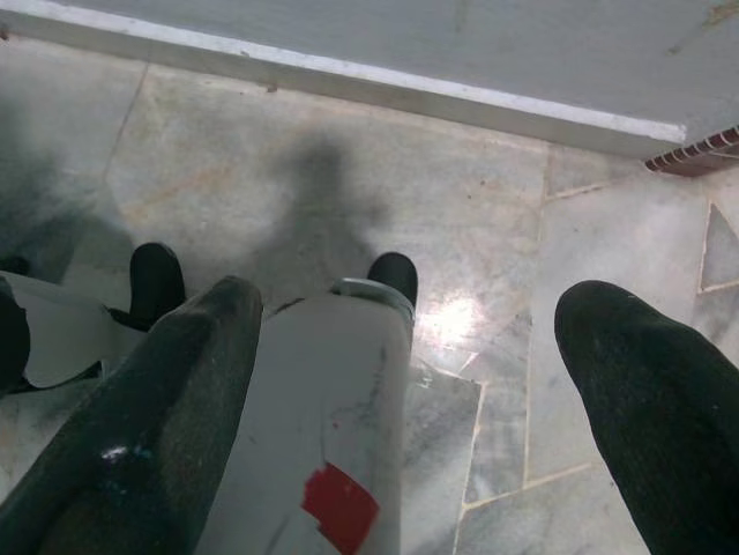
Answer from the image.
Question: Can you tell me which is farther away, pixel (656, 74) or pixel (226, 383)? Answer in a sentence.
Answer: Pixel (656, 74) is farther.

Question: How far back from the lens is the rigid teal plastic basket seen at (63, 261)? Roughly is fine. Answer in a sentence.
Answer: I can't spot any rigid teal plastic basket.

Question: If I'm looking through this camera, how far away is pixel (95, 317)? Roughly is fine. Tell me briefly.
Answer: About 43 centimetres from the camera.

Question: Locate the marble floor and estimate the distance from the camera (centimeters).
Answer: (346, 162), 63 centimetres

